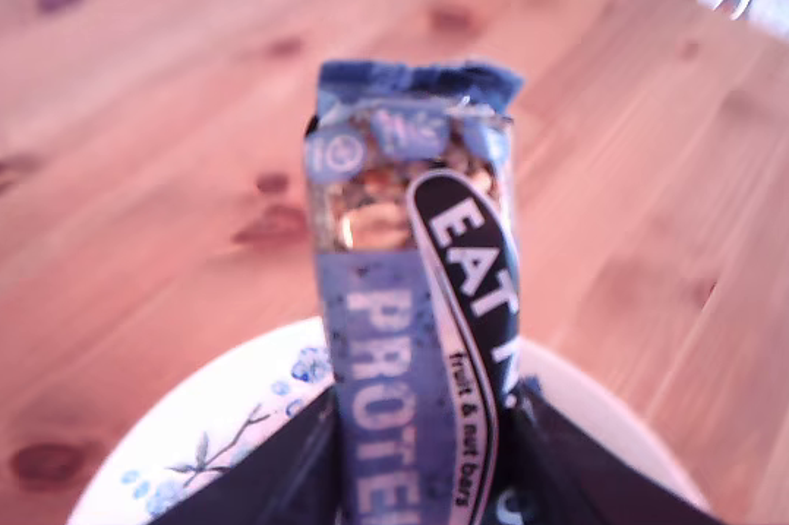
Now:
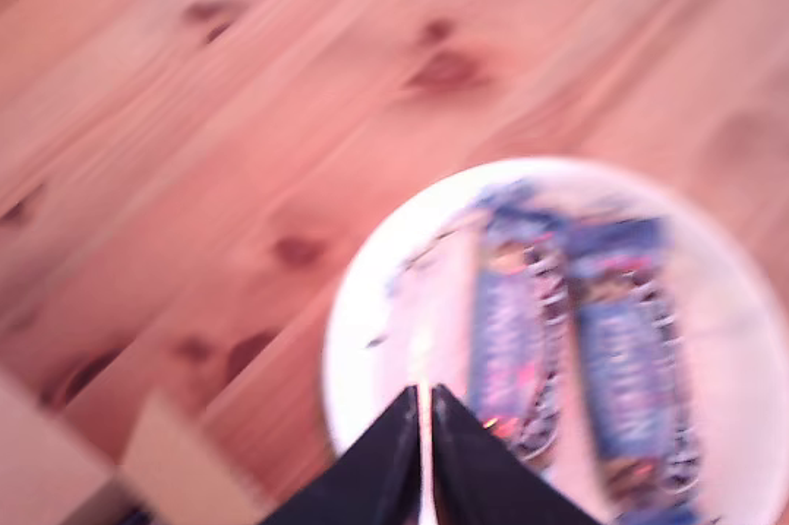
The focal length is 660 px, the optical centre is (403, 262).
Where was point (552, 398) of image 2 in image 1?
out of view
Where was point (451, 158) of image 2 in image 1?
[279, 324]
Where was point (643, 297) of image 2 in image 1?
hidden
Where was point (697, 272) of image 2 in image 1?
hidden
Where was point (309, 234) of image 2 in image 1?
[66, 439]
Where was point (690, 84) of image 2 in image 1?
[558, 231]
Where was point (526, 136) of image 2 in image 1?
hidden
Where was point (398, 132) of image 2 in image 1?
[212, 296]
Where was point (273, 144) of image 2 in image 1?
[40, 318]
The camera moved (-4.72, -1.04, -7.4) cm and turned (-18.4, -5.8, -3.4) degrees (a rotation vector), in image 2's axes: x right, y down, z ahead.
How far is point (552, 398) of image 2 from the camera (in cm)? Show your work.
In image 1: out of view, so can't triangulate
Estimated depth ~ 27.9 cm
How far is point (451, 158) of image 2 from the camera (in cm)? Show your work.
In image 1: (279, 324)
Lens distortion: small
Without the rotation = (279, 324) rotated by (18.4, 5.8, 3.4) degrees = (348, 104)
Shift in x = 348 - 451 = -103 px
Pixels from centre = 348 - 403 = -55 px
Depth = (focal length * move right - pixels from centre * move ahead) / shift = (660 * (-4.72) - (-55) * (-7.4)) / (-103) = (-3115.2 - 407) / (-103) = -3522.2 / (-103) = 34.2 cm
